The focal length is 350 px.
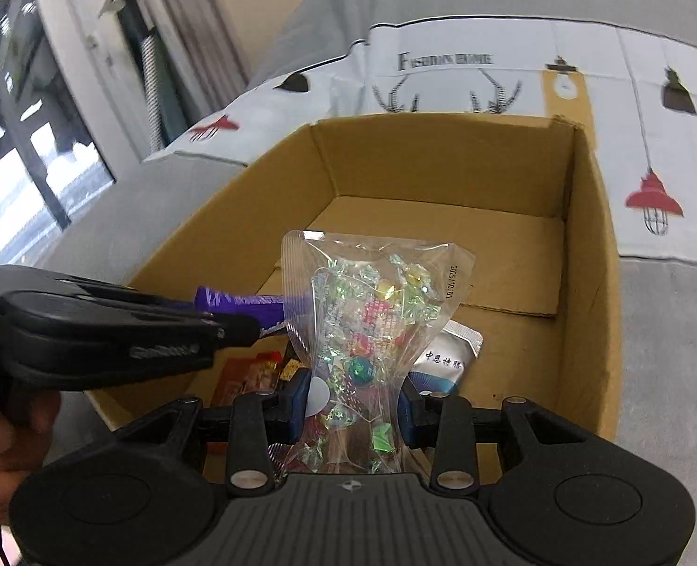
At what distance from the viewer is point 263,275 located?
34.1 centimetres

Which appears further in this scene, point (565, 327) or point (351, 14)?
point (351, 14)

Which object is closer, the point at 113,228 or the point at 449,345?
the point at 449,345

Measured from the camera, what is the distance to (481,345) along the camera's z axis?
229mm

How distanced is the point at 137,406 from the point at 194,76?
76.8 centimetres

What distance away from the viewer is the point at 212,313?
0.590 ft

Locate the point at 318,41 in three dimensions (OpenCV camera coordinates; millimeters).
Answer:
(-55, -426, 508)

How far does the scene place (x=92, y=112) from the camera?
704 mm

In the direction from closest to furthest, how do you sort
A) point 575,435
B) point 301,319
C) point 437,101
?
point 575,435 < point 301,319 < point 437,101

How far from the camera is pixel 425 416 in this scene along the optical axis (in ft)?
0.294

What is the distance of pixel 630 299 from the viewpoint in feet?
0.783

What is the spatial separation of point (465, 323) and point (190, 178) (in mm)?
287

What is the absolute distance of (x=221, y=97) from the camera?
815 mm

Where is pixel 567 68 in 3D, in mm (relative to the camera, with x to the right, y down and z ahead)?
(269, -271, 311)

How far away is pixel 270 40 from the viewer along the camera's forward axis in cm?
78.3

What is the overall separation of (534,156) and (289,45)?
0.512 meters

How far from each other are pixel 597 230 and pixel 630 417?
139mm
